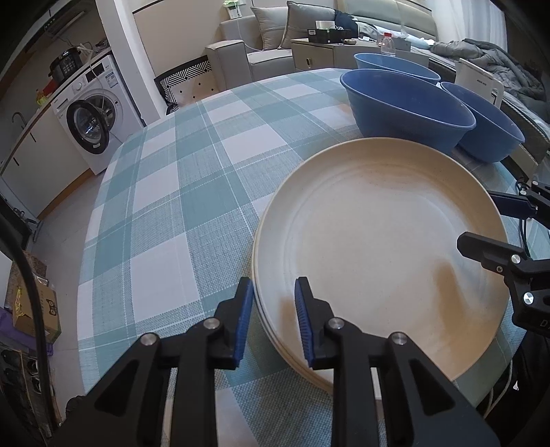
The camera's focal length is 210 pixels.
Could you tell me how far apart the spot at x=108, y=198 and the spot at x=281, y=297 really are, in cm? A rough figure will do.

Roughly 33cm in a straight line.

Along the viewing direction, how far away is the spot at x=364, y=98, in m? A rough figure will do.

It's roughly 0.15m from the lens.

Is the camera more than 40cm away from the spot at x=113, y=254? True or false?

False

